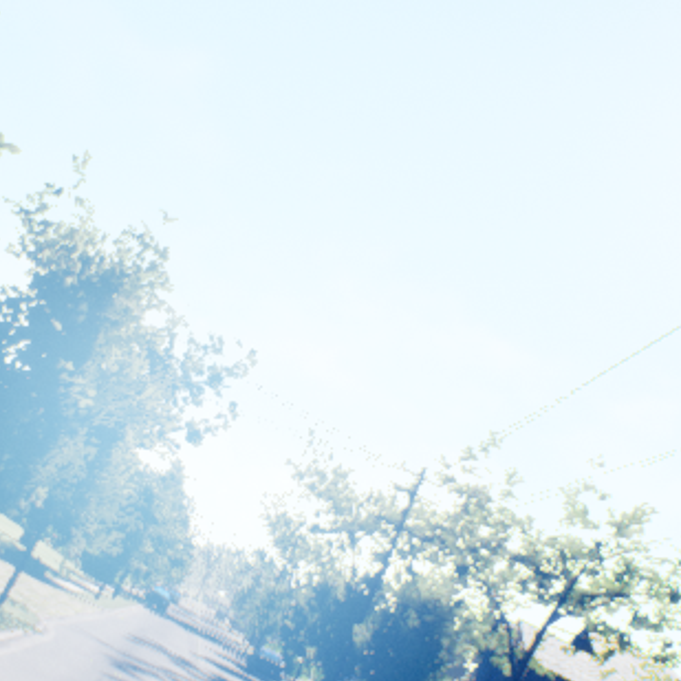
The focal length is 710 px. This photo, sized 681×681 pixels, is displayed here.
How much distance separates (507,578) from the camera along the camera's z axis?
3722cm

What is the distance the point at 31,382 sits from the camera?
11.6 meters

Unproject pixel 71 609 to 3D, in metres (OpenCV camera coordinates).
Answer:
(-9.58, 9.57, 23.12)

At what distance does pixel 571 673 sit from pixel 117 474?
3638 centimetres

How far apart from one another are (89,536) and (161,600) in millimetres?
41175

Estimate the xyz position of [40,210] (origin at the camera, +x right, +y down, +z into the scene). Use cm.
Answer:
(-1677, -715, 3722)

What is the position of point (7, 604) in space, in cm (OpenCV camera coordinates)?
(-858, 683, 1650)

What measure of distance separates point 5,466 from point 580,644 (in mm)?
47688

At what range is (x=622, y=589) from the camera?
32990mm

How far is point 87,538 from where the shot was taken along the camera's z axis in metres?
16.5

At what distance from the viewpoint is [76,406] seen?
11.8m

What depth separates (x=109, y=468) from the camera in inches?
661

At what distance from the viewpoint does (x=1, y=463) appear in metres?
10.7

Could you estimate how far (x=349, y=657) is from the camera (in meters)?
31.4

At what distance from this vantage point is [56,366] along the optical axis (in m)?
11.1
